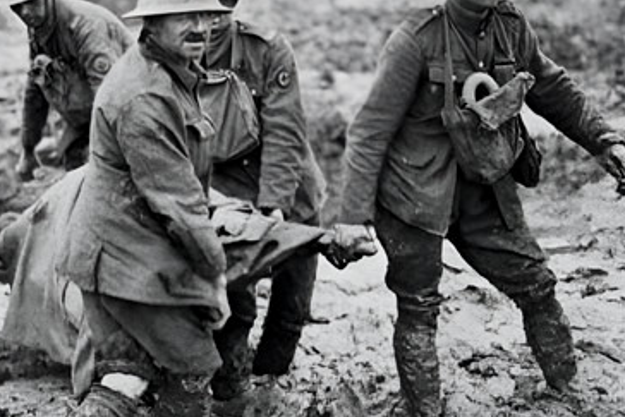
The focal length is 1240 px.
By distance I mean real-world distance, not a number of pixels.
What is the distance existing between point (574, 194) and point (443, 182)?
3144 millimetres

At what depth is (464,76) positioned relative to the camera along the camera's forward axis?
5029mm

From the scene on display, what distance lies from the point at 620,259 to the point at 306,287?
179cm

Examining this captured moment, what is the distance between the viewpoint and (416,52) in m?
4.99

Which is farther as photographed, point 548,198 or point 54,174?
point 548,198

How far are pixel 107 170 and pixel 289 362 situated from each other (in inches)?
62.4

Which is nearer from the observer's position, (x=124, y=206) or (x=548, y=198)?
(x=124, y=206)

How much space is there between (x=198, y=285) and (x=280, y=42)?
1362 mm

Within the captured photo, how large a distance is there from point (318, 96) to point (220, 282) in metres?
5.58

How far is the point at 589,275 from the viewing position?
6.42m

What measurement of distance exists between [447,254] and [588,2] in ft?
10.6

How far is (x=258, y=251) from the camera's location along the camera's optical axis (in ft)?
15.9

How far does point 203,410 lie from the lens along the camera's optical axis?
194 inches

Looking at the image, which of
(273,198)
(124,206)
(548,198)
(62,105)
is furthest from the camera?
(548,198)

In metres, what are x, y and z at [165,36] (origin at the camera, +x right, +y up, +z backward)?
(-0.53, 0.62, -4.47)

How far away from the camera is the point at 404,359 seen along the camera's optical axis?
207 inches

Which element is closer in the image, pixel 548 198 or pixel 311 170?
pixel 311 170

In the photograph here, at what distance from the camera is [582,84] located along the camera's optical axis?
8865 mm

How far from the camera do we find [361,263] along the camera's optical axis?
726 centimetres

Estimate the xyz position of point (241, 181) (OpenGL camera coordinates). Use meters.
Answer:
(-0.32, 0.12, -5.63)

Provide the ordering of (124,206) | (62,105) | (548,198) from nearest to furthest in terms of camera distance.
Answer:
(124,206), (62,105), (548,198)

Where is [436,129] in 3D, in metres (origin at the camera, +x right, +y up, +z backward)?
(0.50, 0.32, -5.12)

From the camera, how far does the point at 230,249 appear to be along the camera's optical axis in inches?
191
